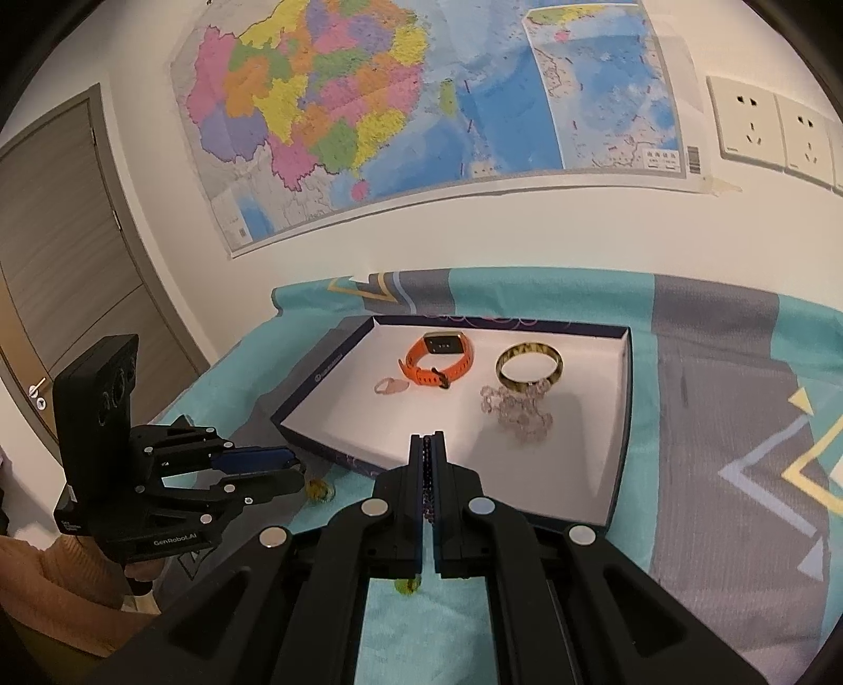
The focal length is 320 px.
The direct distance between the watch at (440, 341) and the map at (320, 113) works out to 37.1 cm.
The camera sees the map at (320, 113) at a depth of 33.8 cm.
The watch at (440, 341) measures 6.9 cm across.
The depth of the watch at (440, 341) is 33.1 cm.
